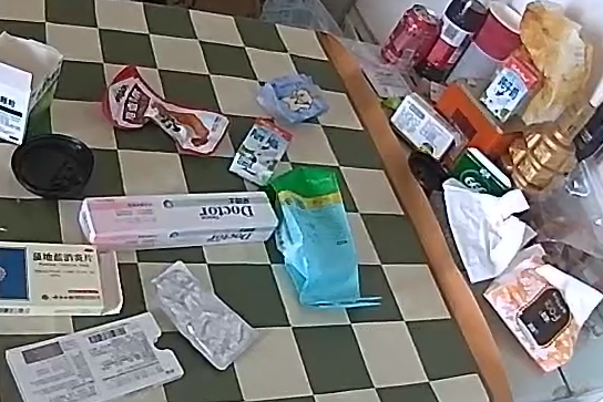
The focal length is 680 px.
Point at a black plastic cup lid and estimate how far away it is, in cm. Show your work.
Pixel: (55, 168)
Endpoints: (11, 166), (93, 166)
Size in pixels = 93 - 11 = 82 px
Physical size ≈ 8.9 cm
Distance from the camera = focal length · physical size / size in pixels = 680 · 8.9 / 82 = 73.8 cm
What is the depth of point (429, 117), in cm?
95.6
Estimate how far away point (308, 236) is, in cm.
74.4
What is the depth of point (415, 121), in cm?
96.9
